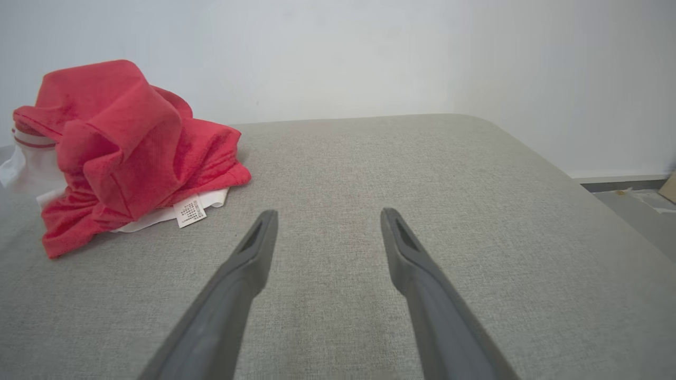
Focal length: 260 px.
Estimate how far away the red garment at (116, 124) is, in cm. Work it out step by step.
Real size ≈ 12.7 cm
Opposite edges: (93, 64), (150, 210)
Size in pixels = √((150 − 93)² + (210 − 64)²) = 157 px
Distance = focal length × real size / size in pixels = 260 × 12.7 / 157 = 21.0 cm
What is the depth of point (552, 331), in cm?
17.8
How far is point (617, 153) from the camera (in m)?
0.75
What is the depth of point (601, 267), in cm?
21.4
